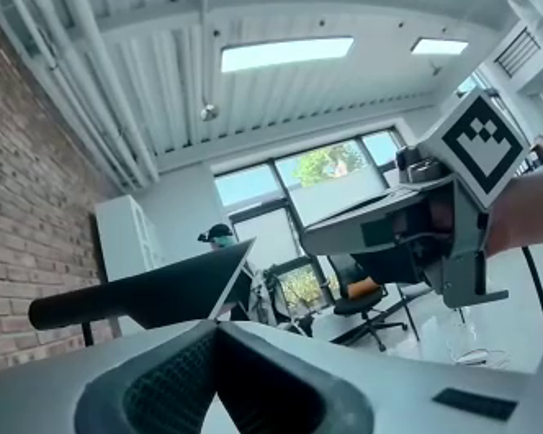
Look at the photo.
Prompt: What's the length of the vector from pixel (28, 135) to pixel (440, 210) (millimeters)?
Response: ~1474 millimeters

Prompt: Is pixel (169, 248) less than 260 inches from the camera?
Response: yes

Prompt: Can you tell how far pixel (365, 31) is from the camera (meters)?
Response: ~2.326 meters

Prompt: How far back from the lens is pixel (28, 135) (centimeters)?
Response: ~78.5 centimeters

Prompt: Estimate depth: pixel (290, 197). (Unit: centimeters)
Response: ~358.7 centimeters

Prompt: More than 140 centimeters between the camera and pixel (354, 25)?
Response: yes

